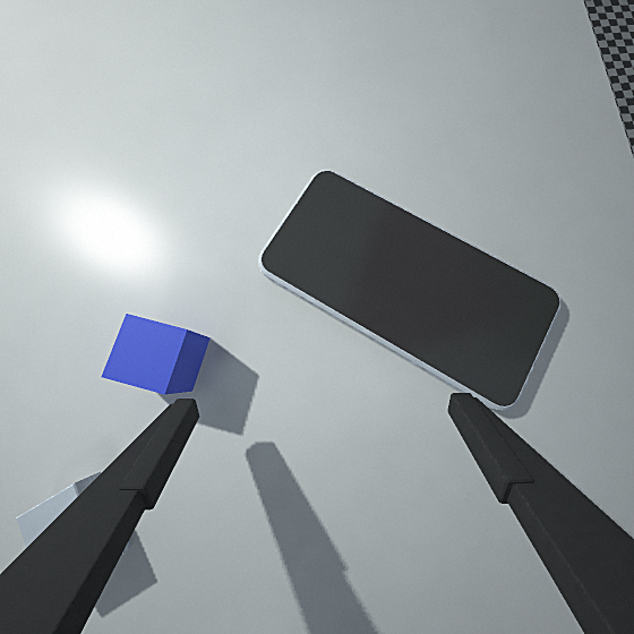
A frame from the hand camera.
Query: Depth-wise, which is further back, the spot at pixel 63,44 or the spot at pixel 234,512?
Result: spot at pixel 63,44
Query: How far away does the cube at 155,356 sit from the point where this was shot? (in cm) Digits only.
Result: 12.4
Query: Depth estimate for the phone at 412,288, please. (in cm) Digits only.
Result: 15.0
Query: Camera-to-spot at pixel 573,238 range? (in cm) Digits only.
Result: 16.5
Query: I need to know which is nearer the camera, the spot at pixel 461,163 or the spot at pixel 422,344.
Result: spot at pixel 422,344
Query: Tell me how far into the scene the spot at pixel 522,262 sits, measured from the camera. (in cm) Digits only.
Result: 16.2
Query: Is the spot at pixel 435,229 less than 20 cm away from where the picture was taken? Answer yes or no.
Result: yes
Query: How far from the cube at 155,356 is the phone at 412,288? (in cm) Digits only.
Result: 12.3
